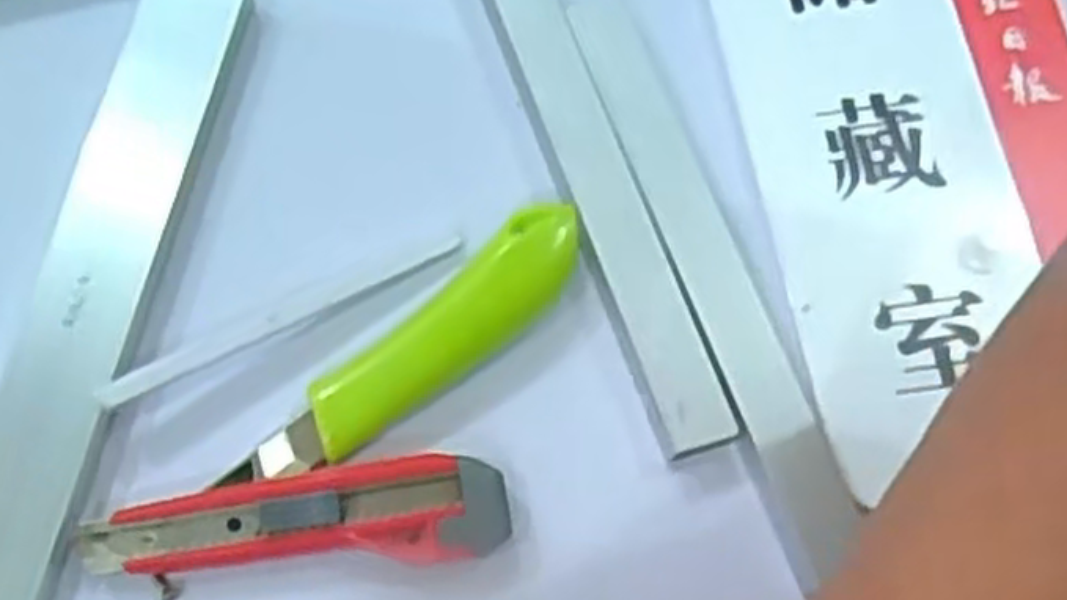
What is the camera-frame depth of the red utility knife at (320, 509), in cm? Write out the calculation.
Opposite edges: (79, 533), (509, 509)
Physical size across the view ≈ 15.4 cm
Size in the image = √((509 - 79)² + (533 - 509)²) = 431 px
Focal length ≈ 1120 px
Depth = focal length · physical size / size in the image = 1120 · 15.4 / 431 = 40.0 cm
